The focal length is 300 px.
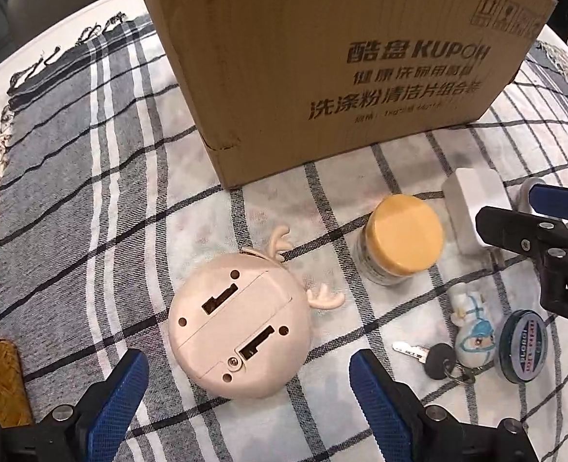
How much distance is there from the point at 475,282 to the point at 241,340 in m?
0.155

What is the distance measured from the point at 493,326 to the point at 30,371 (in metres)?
0.326

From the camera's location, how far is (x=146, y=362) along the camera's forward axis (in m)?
0.099

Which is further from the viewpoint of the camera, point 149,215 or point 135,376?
point 149,215

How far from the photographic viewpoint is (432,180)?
19.2 centimetres

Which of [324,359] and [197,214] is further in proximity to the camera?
[197,214]

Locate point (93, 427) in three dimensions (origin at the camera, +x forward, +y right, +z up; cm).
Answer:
(5.4, -5.0, -5.1)

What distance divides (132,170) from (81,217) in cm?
5.0

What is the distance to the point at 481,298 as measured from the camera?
5.95 inches

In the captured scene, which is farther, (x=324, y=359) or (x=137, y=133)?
(x=137, y=133)

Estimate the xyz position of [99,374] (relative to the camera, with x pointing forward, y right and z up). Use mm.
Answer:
(142, -112, -86)

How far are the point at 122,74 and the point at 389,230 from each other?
0.271 metres

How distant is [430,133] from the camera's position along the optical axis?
8.14 inches

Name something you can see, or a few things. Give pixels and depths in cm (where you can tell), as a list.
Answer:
- counter [94, 10]
- checked cloth [136, 216]: 17.8 cm

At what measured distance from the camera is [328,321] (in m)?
0.158

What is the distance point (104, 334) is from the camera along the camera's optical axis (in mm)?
151

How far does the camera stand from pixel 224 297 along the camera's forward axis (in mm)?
128

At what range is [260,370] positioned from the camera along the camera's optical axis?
11.8cm
